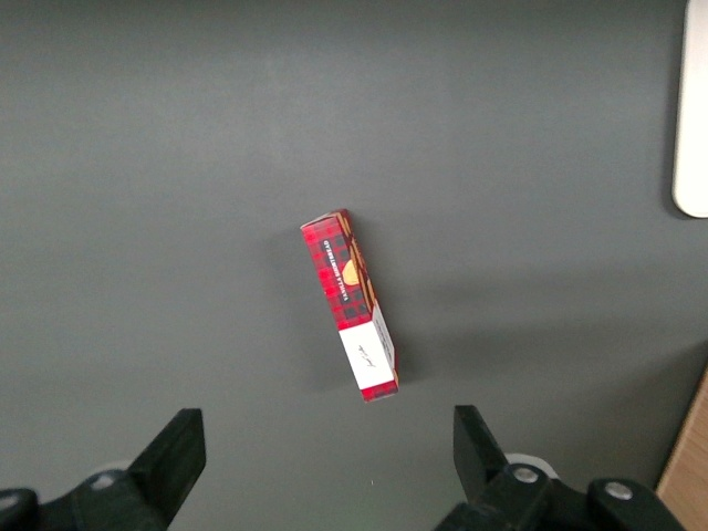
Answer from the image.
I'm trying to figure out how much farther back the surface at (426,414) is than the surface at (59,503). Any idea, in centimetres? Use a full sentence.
The camera's distance to the surface at (426,414) is greater than its distance to the surface at (59,503) by 49.5 centimeters.
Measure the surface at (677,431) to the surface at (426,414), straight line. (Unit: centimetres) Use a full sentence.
distance from the surface at (677,431) to the surface at (426,414) is roughly 34.1 centimeters
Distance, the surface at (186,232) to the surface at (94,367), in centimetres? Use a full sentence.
A straight line from the surface at (186,232) to the surface at (94,367) would be 25.0 centimeters long.
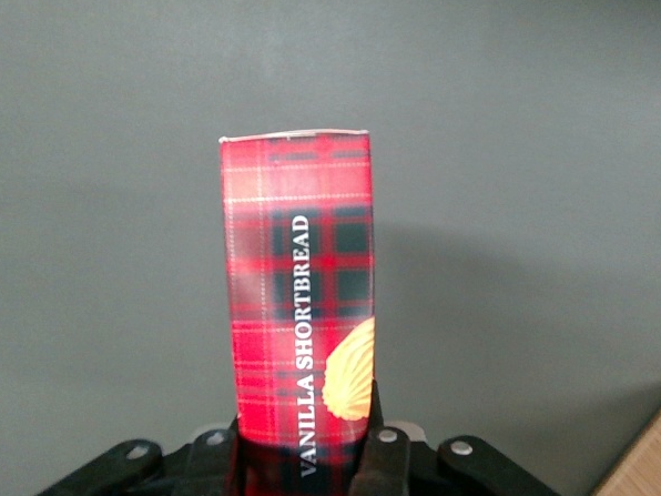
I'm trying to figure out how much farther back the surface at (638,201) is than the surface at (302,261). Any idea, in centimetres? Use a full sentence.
The camera's distance to the surface at (638,201) is greater than its distance to the surface at (302,261) by 34.2 centimeters.
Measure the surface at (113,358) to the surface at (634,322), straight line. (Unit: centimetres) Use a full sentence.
distance from the surface at (113,358) to the surface at (634,322) is roughly 64.8 centimeters
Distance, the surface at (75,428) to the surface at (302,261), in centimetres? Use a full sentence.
A straight line from the surface at (75,428) to the surface at (302,261) would be 63.2 centimeters long.
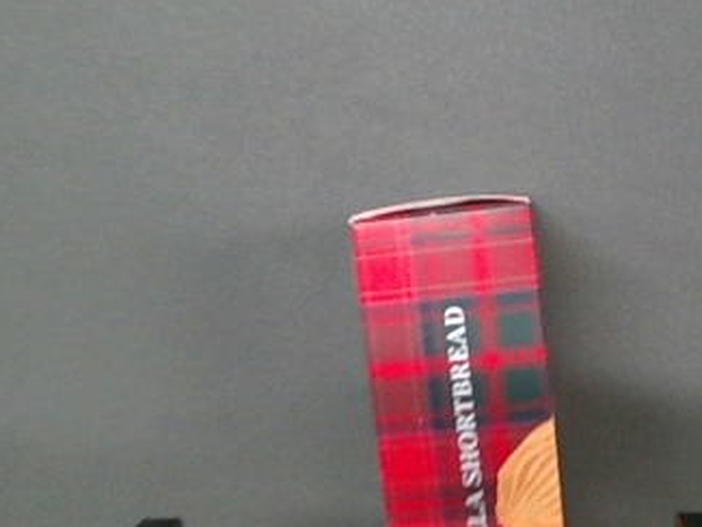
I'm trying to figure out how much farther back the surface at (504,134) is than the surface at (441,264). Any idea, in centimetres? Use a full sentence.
The camera's distance to the surface at (504,134) is greater than its distance to the surface at (441,264) by 9.3 centimeters.
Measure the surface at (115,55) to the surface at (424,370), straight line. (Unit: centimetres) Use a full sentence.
distance from the surface at (115,55) to the surface at (424,370) is roughly 17.7 centimeters
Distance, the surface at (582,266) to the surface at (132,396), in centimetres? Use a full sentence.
A straight line from the surface at (582,266) to the surface at (132,396) would be 16.3 centimeters long.
